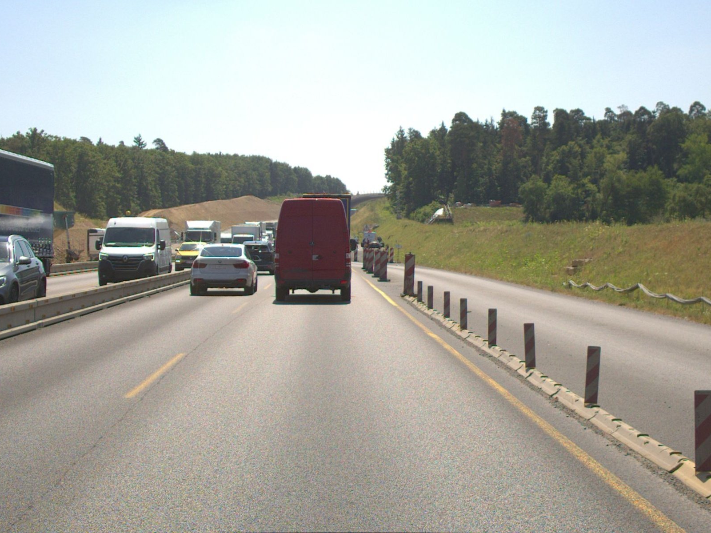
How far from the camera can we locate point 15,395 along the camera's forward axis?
14.9 meters

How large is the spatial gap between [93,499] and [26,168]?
34.9 meters

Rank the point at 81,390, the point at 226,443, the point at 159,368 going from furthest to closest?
the point at 159,368
the point at 81,390
the point at 226,443

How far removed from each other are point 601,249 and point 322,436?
197 ft

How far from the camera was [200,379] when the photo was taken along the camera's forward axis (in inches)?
651

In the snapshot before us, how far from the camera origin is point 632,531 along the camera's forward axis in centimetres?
810

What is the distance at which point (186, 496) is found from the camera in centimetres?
919

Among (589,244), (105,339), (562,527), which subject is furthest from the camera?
(589,244)

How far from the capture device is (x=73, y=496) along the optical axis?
9131 mm

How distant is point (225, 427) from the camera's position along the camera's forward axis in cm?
1245

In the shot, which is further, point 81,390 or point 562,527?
point 81,390

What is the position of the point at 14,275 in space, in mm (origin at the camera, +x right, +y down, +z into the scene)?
(-6355, 166, 28300)

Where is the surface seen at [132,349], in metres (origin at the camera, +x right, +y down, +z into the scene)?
(-3.09, 1.14, 21.07)

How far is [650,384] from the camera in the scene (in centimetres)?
1645

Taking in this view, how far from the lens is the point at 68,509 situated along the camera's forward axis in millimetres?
8698

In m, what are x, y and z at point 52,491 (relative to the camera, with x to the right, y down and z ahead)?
(-1.86, 1.37, 9.31)

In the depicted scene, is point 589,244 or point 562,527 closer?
point 562,527

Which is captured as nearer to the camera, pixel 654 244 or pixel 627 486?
pixel 627 486

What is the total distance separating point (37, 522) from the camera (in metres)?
8.32

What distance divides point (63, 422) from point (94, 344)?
9.83 metres

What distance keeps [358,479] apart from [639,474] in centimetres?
192

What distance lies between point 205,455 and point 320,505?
7.16ft

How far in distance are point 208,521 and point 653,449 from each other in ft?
13.0
